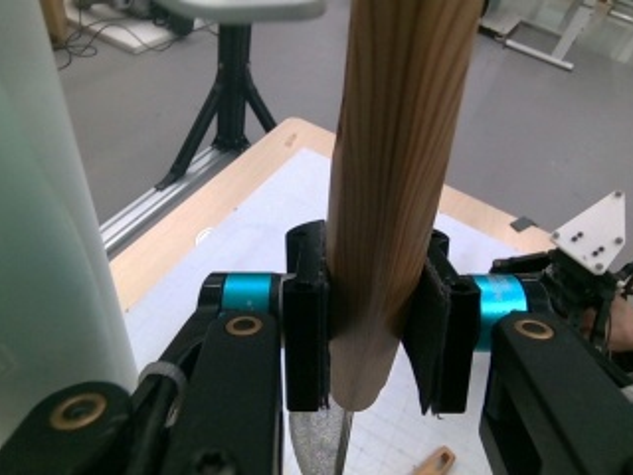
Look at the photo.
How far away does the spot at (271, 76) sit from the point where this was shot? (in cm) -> 216.0 cm.
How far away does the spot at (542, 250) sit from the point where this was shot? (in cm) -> 67.6 cm.
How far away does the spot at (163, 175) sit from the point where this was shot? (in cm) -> 152.3 cm.
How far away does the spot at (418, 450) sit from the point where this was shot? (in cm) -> 42.3 cm.
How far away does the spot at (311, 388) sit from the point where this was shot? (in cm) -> 8.4 cm.
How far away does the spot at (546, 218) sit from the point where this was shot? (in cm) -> 175.1 cm.
